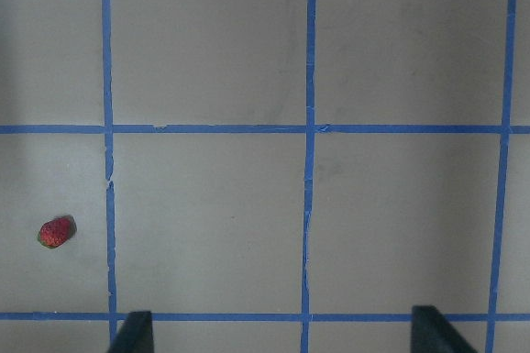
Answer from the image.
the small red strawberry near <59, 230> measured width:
3 cm
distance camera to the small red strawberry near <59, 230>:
51 cm
